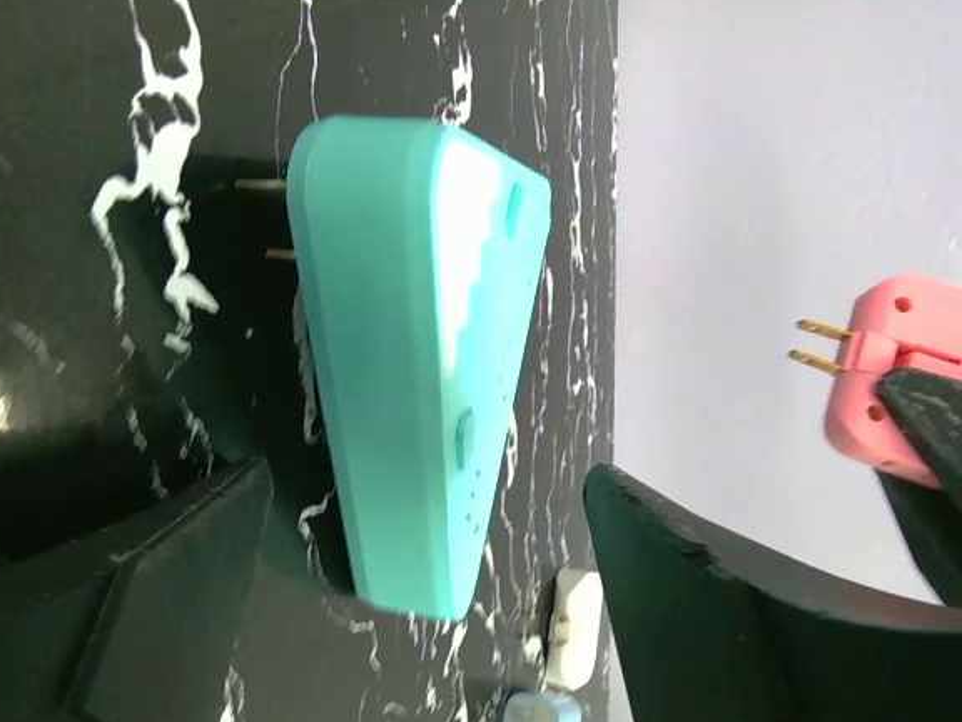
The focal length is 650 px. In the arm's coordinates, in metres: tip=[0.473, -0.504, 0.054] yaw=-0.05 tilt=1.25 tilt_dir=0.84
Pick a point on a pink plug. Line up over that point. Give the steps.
Pink plug: pixel (904, 321)
Spot straight below the gripper: (392, 480)
Gap right in the image ~ 0.136 m
Gap up in the image ~ 0.045 m
Image right, in the arm's axes = (cos(yaw), sin(yaw)) = (cos(-0.05), sin(-0.05)) = (0.999, -0.050)
Image up, in the arm's axes = (-sin(yaw), cos(yaw)) = (0.050, 0.999)
Move = gap right * image right + gap up * image up = 0.136 * (0.999, -0.050) + 0.045 * (0.050, 0.999) = (0.138, 0.038) m
Goal = tip + move = (0.473, -0.504) + (0.138, 0.038) = (0.611, -0.466) m
Distance to move = sqrt(0.138**2 + 0.038**2) = 0.143 m
Lined up already (within 0.02 m)? 0.143 >= 0.02, so no
